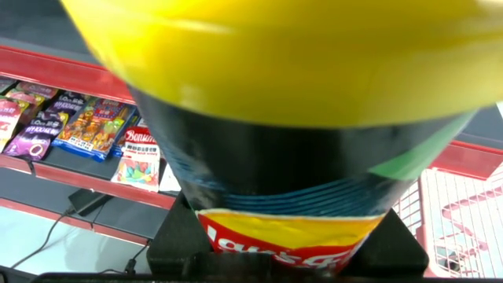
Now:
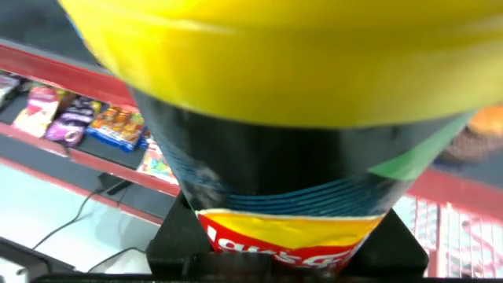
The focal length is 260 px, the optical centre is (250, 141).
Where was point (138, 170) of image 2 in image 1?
[112, 181]
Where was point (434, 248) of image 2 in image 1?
[420, 224]
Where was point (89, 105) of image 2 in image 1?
[56, 117]
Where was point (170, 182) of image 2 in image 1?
[149, 190]
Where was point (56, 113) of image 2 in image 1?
[17, 127]
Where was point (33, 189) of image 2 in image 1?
out of view
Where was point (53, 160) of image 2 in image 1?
[15, 184]
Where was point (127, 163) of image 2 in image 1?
[100, 174]
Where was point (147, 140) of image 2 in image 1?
[121, 148]
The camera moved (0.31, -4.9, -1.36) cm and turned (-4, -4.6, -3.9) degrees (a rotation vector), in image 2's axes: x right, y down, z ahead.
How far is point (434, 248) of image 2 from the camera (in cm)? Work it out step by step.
Same point in image 1: (420, 224)
Lens distortion: small
Without the rotation = (420, 224) rotated by (4, 4.6, 3.9) degrees = (441, 221)
Parallax in y = 221 - 248 = -27 px
Pixels from centre = 221 - 141 = 80 px
Depth = (focal length * move down - pixels from centre * move ahead) / parallax = (260 * (-4.9) - 80 * (-1.36)) / (-27) = (-1274 - (-108.8)) / (-27) = -1165.2 / (-27) = 43.2 cm
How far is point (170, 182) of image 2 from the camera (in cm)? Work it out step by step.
Same point in image 1: (149, 190)
Lens distortion: small
Without the rotation = (149, 190) rotated by (4, 4.6, 3.9) degrees = (171, 164)
Parallax in y = 164 - 182 = -18 px
Pixels from centre = 164 - 141 = 23 px
Depth = (focal length * move down - pixels from centre * move ahead) / parallax = (260 * (-4.9) - 23 * (-1.36)) / (-18) = (-1274 - (-31.28)) / (-18) = -1242.72 / (-18) = 69.0 cm
